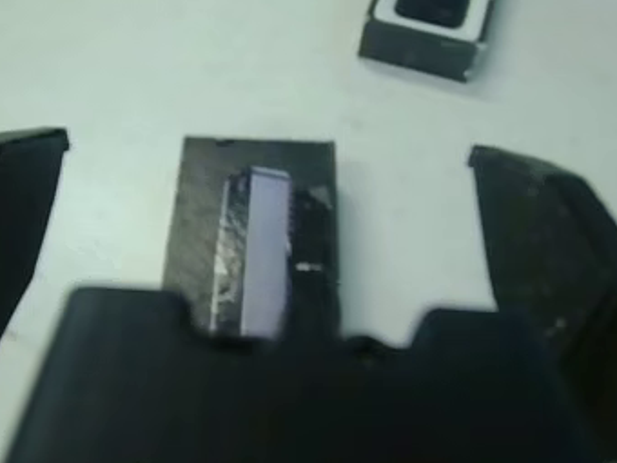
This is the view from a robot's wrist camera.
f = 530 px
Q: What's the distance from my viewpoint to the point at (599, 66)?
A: 25.6 cm
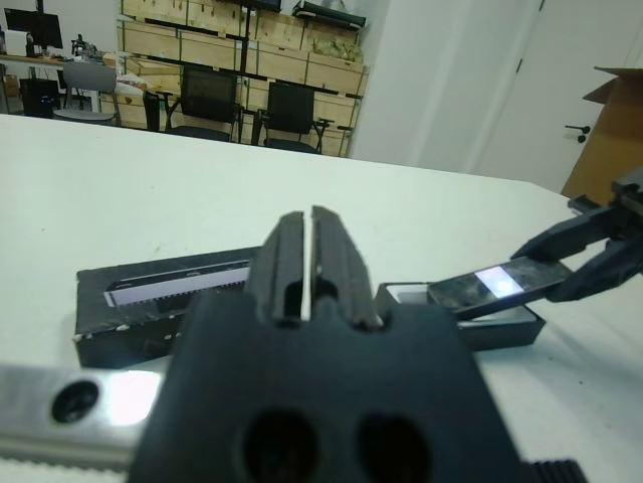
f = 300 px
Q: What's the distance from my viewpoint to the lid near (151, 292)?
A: 15.6 cm
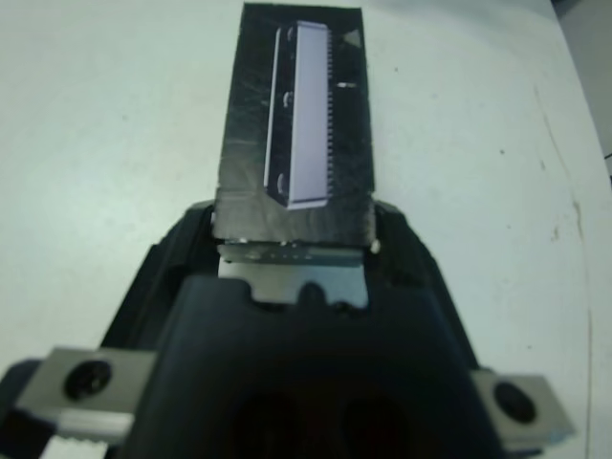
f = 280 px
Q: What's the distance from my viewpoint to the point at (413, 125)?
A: 19.1 cm
